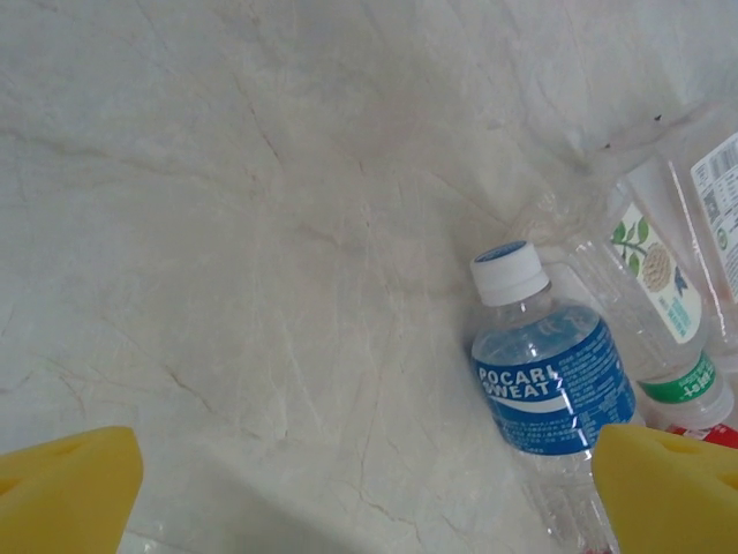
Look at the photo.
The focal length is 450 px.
point (343, 130) depth value ... 21.2 cm.
point (374, 369) / point (677, 204) distance ... 18.5 cm.
farthest of point (181, 269) and point (374, 369) ... Point (374, 369).
